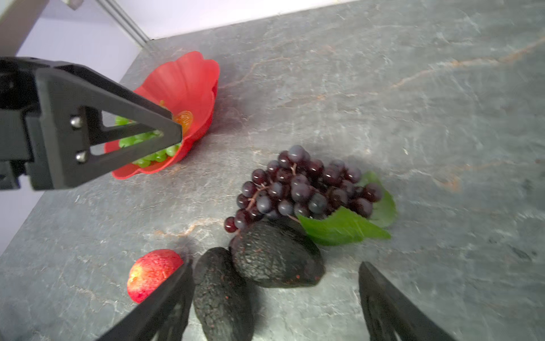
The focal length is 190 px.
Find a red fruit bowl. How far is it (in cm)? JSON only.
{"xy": [180, 85], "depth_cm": 40.8}
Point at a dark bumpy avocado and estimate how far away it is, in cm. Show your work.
Position in the image: (277, 257)
Endpoints: (231, 252), (320, 255)
Apparent span = sqrt((320 - 231)^2 + (255 - 252)^2) = 89 px
Physical span ≈ 8.5 cm
Depth = focal length * physical span / apparent span = 190 * 8.5 / 89 = 18.1 cm
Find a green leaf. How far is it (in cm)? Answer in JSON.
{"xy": [345, 228], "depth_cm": 15.8}
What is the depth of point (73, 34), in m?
0.53
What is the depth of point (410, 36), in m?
0.27
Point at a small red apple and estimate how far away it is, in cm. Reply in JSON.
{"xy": [152, 269], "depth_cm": 21.7}
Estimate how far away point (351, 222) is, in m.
0.15
